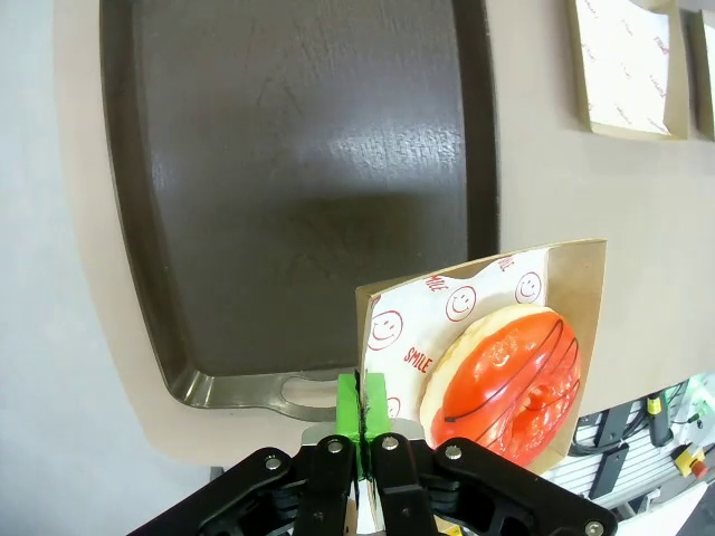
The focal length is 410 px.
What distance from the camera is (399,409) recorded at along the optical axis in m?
0.162

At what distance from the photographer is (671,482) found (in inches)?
28.49

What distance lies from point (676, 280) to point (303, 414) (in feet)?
1.384

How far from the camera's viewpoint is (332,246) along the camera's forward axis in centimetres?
31.4

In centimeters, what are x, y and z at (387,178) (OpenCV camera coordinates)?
(2.3, -7.2, 29.9)

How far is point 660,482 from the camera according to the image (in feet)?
2.392

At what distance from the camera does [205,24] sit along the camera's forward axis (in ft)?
0.822

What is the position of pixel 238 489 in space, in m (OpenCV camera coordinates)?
(-0.028, 0.051, 0.083)

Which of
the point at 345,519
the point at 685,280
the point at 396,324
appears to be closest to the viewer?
the point at 345,519

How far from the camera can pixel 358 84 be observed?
275mm

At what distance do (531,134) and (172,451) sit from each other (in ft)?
1.533

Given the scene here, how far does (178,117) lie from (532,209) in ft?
0.970

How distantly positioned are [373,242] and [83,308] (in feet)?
4.265

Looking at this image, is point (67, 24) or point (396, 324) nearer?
point (396, 324)

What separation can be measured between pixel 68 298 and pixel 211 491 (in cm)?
145.3

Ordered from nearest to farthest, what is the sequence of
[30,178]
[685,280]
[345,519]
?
[345,519]
[685,280]
[30,178]

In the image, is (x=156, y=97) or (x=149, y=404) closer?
(x=156, y=97)

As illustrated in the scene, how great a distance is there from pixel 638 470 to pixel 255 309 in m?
0.920

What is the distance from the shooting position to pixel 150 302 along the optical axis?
0.306 m

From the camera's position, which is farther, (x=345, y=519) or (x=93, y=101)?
(x=93, y=101)

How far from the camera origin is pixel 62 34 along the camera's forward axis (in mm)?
237

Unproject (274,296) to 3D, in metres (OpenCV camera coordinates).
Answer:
(-0.067, 0.019, 0.325)

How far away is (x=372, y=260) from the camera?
1.049 ft
